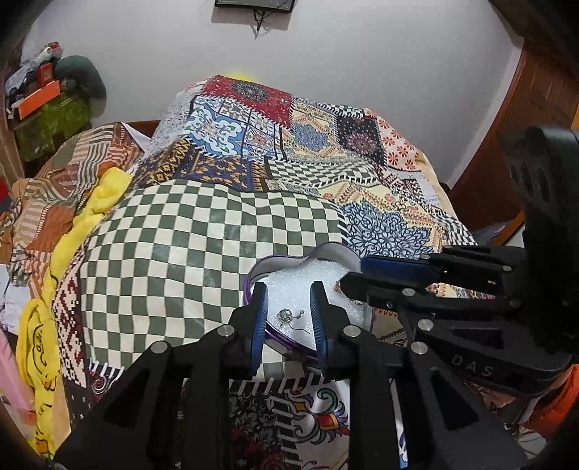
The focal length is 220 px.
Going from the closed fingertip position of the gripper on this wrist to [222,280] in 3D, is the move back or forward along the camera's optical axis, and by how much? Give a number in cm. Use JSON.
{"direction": "forward", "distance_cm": 3.7}

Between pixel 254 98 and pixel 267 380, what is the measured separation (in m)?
0.604

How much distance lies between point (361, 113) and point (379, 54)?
0.821 m

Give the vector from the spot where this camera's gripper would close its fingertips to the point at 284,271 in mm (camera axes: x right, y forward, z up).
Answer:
(-5, 42, 5)

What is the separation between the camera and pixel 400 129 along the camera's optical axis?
1.382 meters

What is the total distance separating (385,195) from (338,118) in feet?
1.371

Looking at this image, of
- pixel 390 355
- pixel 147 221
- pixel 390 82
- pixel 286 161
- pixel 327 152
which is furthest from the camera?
pixel 390 82

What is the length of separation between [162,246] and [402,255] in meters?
0.245

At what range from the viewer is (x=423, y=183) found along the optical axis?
533 millimetres

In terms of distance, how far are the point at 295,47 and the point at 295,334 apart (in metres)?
1.334

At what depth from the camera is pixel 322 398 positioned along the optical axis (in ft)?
0.407

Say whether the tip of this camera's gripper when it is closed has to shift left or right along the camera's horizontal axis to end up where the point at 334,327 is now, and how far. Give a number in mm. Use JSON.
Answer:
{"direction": "right", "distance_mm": 19}

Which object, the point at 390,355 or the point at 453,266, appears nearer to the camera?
the point at 390,355

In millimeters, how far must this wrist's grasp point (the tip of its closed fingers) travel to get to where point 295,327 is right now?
32

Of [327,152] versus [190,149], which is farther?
[327,152]

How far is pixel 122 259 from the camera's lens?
5.58 inches

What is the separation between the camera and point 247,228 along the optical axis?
0.644 ft

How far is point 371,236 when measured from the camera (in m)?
0.242

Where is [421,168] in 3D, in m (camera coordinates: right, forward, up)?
(0.405, 0.581, 0.199)

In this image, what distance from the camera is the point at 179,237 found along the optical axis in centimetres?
16.7

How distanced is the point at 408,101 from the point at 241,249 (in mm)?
1626

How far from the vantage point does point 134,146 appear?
1.961 ft

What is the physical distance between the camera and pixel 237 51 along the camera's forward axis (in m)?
0.885

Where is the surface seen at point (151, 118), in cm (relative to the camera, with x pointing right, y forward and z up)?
(-88.0, 106.6, 72.6)

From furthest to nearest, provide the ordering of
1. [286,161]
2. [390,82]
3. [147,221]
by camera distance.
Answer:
[390,82], [286,161], [147,221]

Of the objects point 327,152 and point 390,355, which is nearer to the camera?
point 390,355

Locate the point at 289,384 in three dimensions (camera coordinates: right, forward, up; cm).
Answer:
(0.0, 13.2, -10.8)
